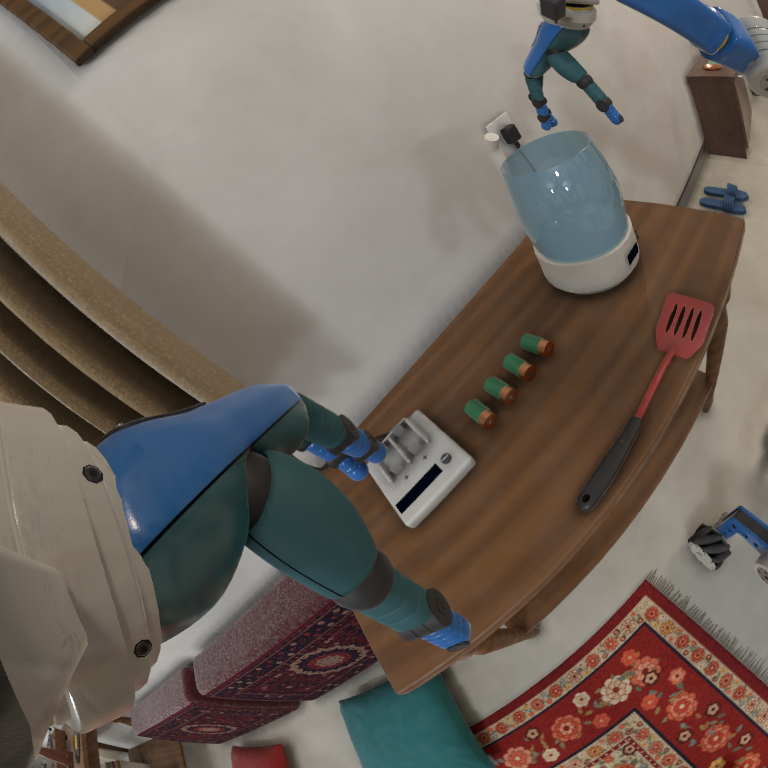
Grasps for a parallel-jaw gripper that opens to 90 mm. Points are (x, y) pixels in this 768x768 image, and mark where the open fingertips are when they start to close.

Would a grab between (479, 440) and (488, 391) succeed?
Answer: No

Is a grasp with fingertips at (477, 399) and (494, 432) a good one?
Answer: Yes

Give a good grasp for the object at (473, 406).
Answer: [[472, 428], [493, 405]]

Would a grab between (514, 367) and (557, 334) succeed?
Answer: No

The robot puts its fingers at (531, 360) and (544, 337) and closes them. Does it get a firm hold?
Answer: Yes

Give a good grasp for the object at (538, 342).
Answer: [[518, 340], [555, 362]]

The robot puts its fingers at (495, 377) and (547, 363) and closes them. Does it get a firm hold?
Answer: No

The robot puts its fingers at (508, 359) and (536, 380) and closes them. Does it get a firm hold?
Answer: Yes

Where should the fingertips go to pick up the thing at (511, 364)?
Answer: [[511, 382], [529, 360]]

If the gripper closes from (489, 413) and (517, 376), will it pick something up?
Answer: No

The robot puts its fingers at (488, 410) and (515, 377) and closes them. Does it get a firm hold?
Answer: No

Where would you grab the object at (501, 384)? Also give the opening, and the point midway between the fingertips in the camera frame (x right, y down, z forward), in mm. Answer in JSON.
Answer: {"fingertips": [[492, 406], [511, 382]], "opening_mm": 45, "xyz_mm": [172, 15, 478]}

